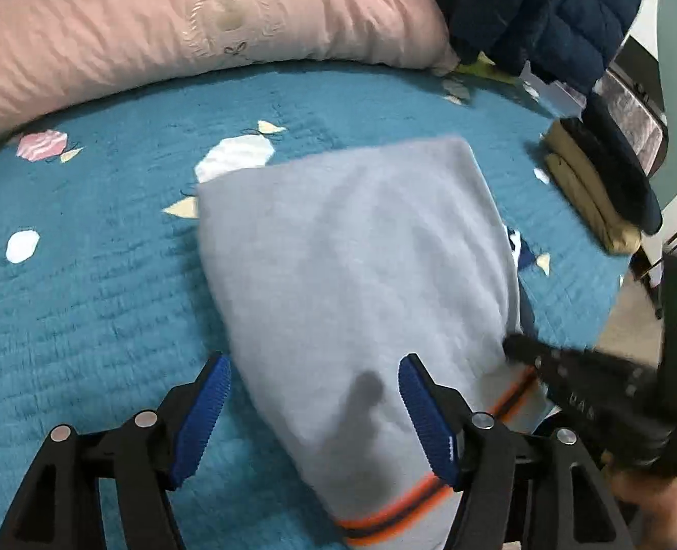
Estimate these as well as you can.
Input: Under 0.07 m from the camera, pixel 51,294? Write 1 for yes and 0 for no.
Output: 0
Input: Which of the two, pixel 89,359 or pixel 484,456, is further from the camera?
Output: pixel 89,359
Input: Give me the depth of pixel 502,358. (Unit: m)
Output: 0.211
